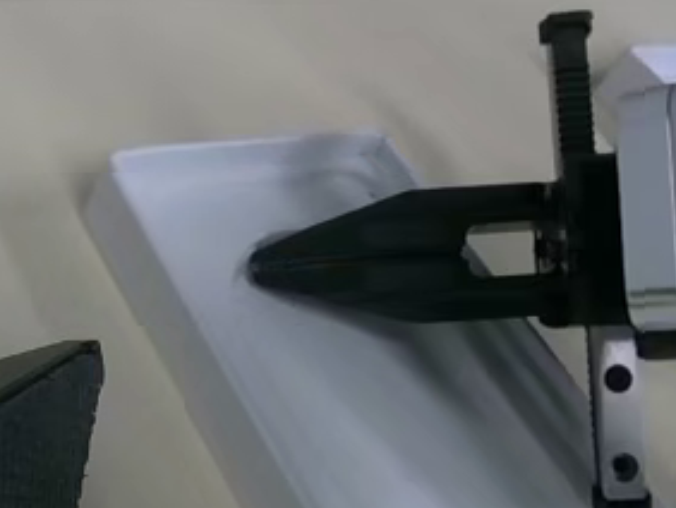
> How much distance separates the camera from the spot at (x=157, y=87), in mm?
281 mm
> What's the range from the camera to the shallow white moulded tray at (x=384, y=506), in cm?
21.0 cm
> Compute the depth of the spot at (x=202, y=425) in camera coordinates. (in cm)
20.4 cm
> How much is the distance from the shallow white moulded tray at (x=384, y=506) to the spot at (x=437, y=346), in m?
0.056 m
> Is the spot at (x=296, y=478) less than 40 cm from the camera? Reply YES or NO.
YES
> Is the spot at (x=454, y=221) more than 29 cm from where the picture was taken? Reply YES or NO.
NO
